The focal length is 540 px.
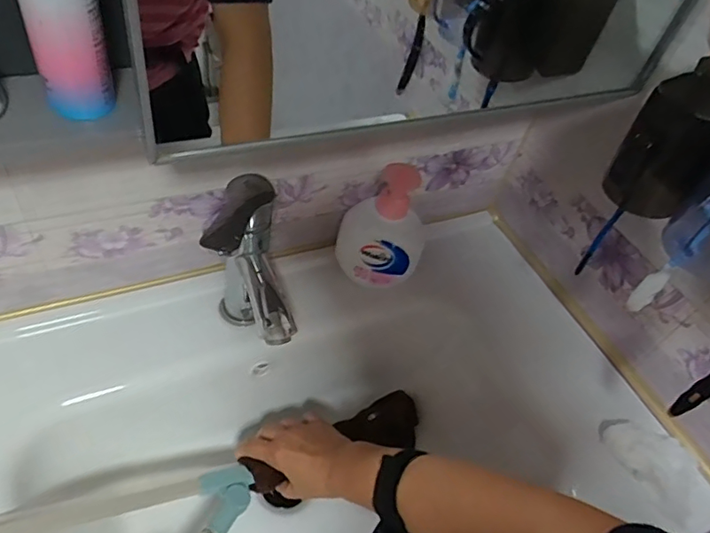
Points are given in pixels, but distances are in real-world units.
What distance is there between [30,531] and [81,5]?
1.389ft

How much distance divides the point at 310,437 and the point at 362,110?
0.837 m

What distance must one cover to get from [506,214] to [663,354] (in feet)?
0.944

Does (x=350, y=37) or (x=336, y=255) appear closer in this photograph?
(x=336, y=255)

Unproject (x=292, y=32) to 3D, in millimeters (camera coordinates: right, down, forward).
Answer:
(-164, -607, 1397)

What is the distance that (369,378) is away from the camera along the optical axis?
715 mm

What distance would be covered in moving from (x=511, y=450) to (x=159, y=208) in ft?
1.625

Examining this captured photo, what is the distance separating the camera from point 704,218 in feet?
1.447

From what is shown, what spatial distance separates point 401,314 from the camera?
68.6cm

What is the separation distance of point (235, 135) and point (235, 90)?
0.056 metres

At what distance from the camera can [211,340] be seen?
704 millimetres

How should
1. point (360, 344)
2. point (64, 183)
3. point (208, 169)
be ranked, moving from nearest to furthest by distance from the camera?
1. point (64, 183)
2. point (208, 169)
3. point (360, 344)

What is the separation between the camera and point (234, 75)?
68.7cm

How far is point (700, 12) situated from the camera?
0.504m

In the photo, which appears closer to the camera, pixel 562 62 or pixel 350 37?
pixel 562 62

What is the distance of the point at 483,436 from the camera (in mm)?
672

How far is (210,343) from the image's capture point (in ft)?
2.313

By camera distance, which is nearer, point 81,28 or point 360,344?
point 81,28

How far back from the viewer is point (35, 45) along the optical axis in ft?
1.101

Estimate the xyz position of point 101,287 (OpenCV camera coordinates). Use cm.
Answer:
(-28.3, 2.4, 59.4)

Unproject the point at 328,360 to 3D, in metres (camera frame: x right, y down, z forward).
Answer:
(-0.035, 0.125, 0.712)

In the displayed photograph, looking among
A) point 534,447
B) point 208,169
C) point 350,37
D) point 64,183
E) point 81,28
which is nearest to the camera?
point 81,28

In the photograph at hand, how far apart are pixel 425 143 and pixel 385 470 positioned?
40.1cm
